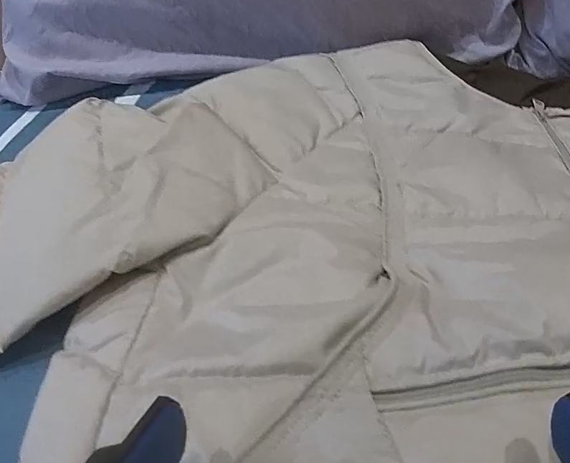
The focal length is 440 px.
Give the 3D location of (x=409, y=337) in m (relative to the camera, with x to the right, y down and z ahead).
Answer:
(0.046, 0.039, 0.155)

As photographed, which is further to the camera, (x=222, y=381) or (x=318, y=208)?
(x=318, y=208)

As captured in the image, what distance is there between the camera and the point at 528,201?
22.6 centimetres

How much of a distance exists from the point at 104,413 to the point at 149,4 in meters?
0.37

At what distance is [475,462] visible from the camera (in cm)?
10.9

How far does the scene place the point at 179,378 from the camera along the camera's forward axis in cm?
15.6

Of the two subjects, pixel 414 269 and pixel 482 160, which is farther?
pixel 482 160

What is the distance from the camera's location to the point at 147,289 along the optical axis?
20.0cm

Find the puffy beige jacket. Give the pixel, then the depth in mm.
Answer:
[445,256], 192 mm

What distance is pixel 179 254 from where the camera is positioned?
20.9 cm

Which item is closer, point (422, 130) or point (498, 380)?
point (498, 380)

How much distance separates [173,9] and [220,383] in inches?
14.17

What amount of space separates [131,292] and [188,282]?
1.16 inches

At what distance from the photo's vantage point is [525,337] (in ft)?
0.46

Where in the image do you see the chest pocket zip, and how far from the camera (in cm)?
[524, 378], 12.9 cm

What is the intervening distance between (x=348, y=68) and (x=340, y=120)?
7.7 centimetres

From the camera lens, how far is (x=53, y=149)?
10.70 inches

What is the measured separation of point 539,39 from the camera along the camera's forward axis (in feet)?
1.23

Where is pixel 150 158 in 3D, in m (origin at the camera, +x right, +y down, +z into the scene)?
(-0.078, -0.043, 0.244)
